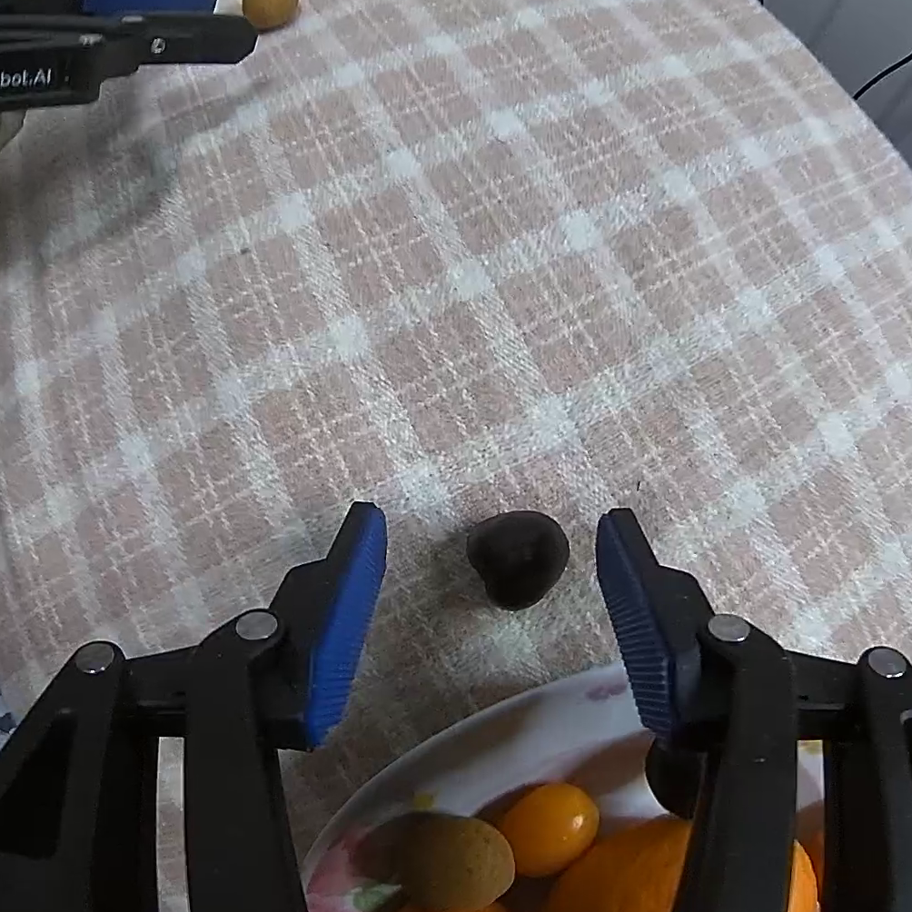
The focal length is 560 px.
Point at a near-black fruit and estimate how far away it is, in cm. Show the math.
Location: (515, 558)
Edges: (479, 578), (564, 532)
Size in the image = sqrt((564 - 479)**2 + (578 - 532)**2) = 97 px
Actual size ~ 2.4 cm
Depth = focal length * actual size / size in the image = 560 * 2.4 / 97 = 13.9 cm
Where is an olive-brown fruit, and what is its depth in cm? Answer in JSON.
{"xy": [459, 861], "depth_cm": 8.7}
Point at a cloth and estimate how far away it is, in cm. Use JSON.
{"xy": [572, 184], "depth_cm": 17.4}
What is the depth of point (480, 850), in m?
0.090
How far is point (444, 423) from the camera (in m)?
0.155
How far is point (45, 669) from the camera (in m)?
0.128
